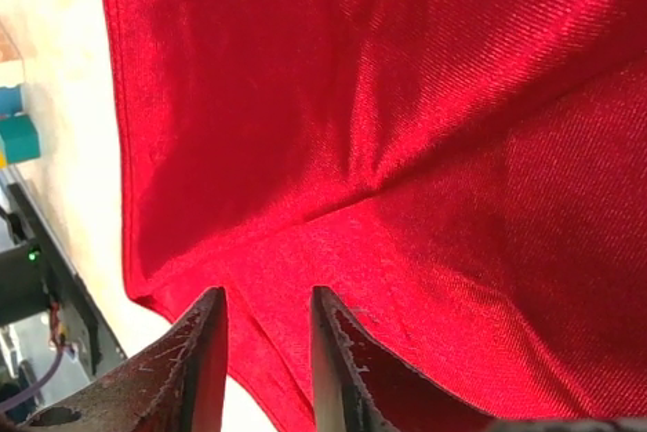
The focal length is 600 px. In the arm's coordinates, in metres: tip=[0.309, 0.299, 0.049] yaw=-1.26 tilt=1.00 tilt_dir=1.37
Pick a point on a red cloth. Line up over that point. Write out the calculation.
Red cloth: at (493, 95)
Spot straight below the gripper: (357, 263)
Gap right in the image ≈ 0.039 m
Gap up in the image ≈ 0.055 m
Image right, in the arm's axes = (cos(yaw), sin(yaw)) = (cos(-1.26), sin(-1.26)) = (0.306, -0.952)
Image up, in the arm's axes = (-sin(yaw), cos(yaw)) = (0.952, 0.306)
Move = gap right × image right + gap up × image up = 0.039 × (0.306, -0.952) + 0.055 × (0.952, 0.306) = (0.064, -0.020) m
New position = tip + move = (0.309, 0.299) + (0.064, -0.020) = (0.373, 0.279) m
Length of the move = √(0.064² + (-0.020)²) = 0.067 m
Already lined up (within 0.02 m)? 0.067 ≥ 0.02, so no
